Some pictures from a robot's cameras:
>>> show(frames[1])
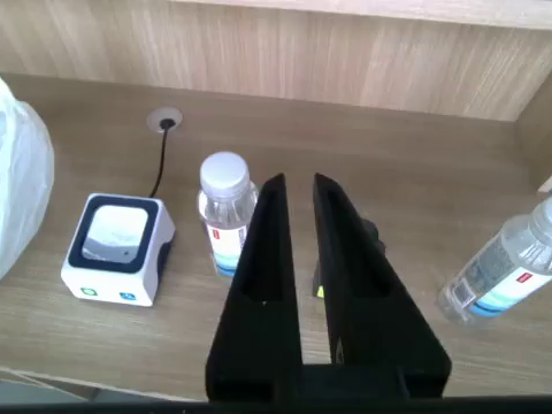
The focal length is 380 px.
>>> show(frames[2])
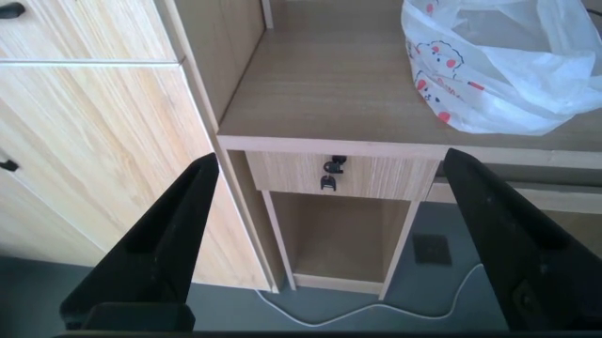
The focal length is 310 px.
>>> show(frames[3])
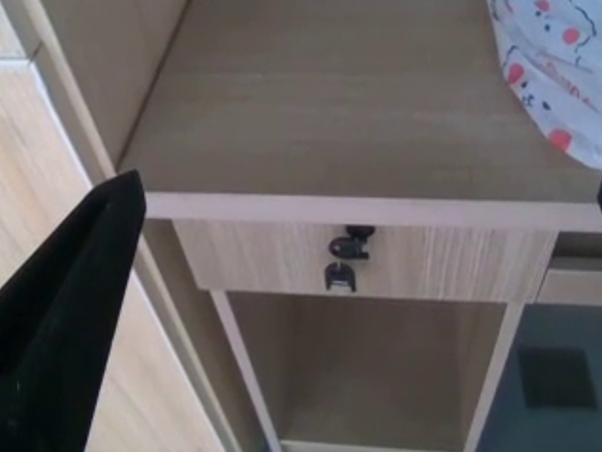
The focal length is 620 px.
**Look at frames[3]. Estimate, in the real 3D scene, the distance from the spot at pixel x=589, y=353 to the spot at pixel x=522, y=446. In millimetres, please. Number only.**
214

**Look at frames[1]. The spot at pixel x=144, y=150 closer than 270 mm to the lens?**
no

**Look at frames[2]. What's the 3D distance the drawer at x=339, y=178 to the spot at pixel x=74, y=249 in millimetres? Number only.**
809

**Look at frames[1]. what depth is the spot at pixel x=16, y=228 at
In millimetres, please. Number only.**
434

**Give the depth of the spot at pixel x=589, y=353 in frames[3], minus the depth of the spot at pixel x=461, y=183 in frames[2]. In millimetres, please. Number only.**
955

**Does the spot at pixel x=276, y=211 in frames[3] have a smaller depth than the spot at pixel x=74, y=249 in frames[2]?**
yes

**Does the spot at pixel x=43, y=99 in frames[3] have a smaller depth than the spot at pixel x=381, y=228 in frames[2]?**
yes

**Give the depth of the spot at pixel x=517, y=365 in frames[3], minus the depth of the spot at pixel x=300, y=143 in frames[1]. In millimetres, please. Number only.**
484

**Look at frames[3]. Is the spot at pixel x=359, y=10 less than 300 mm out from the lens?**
no

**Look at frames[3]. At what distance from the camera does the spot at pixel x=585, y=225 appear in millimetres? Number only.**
425

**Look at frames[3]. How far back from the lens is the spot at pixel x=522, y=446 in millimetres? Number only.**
994

